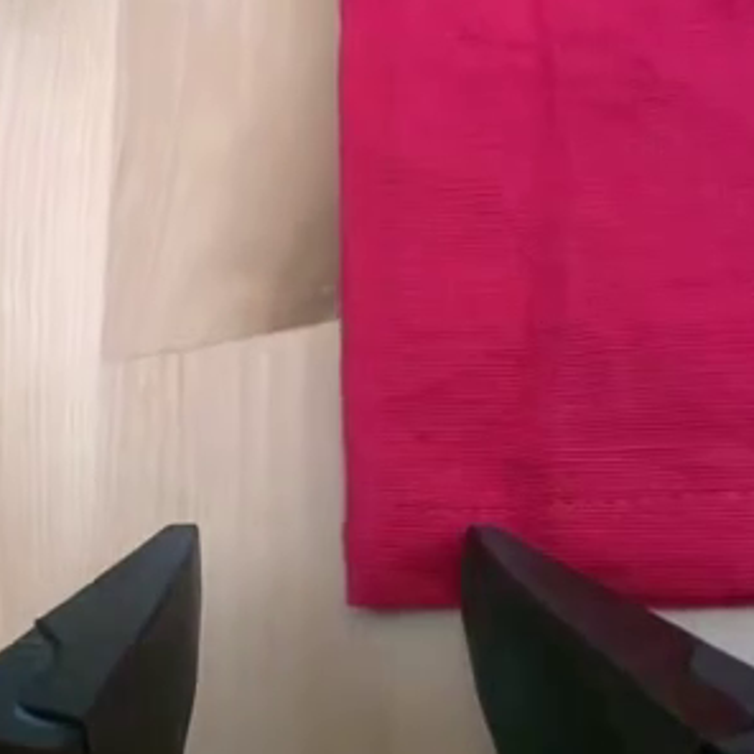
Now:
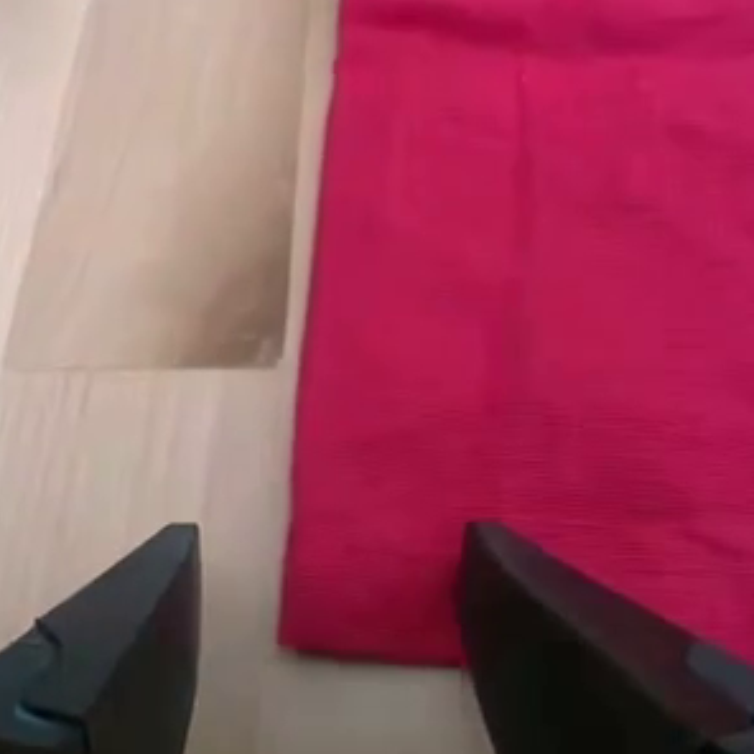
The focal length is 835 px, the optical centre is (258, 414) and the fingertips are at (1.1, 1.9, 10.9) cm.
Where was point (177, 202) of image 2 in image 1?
[236, 168]
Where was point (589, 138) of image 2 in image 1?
[615, 29]
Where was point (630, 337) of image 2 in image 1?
[678, 240]
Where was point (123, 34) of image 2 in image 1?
[155, 8]
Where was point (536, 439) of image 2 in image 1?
[582, 367]
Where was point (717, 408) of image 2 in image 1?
out of view
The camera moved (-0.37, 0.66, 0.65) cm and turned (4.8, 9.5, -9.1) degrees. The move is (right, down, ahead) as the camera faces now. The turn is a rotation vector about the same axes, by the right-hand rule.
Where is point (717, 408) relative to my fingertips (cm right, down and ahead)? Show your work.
Same point in image 1: out of view, so can't triangulate
Depth by eye ≈ 11.6 cm
Right of the camera = (x - centre x) × depth / focal length = (717 - 258) × 11.6 / 835 = 6.4 cm
Down from the camera = (y - centre y) × depth / focal length = (408 - 414) × 11.6 / 835 = -0.1 cm
Offset = (right, down, depth) - fingertips = (6.4, -0.1, 11.6) - (1.1, 1.9, 10.9) = (5.3, -2.0, 0.7) cm
Between the fingers? no
